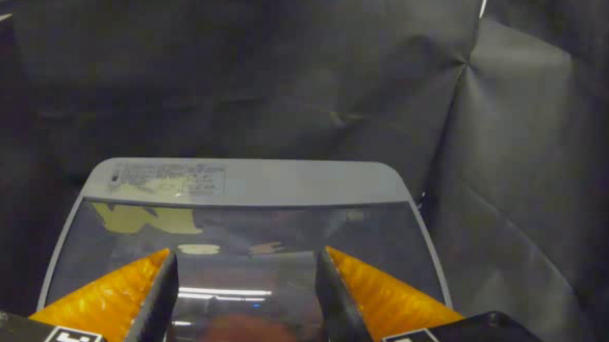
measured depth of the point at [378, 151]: 54 cm
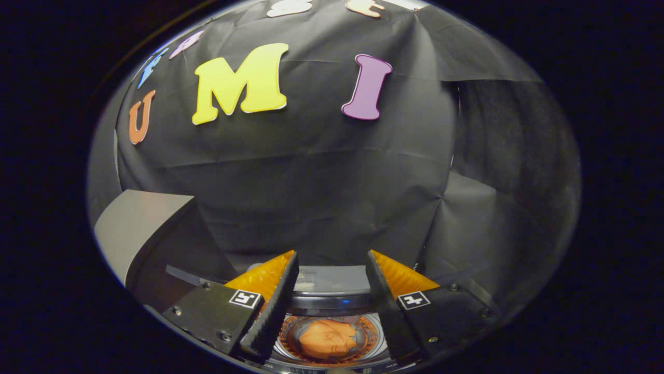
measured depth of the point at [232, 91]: 28 cm
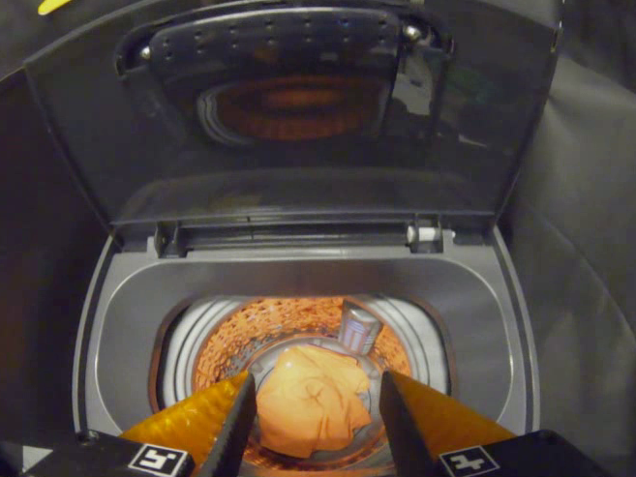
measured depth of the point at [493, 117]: 19 cm
